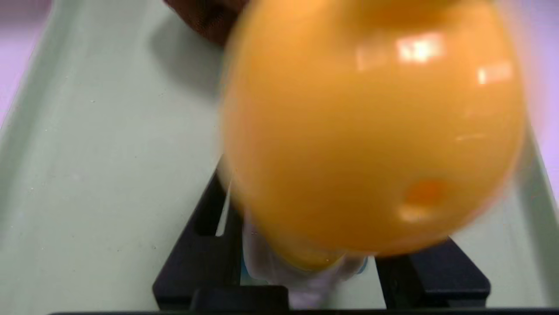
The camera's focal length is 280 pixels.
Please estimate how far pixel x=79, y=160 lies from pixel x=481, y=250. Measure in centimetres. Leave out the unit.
20.6
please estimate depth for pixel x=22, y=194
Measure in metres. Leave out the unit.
0.130
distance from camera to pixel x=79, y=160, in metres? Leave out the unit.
0.138
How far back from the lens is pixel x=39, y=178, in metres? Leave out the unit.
0.134
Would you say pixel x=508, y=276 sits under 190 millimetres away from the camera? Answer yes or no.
yes
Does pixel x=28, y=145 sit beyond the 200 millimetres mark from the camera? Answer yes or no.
no
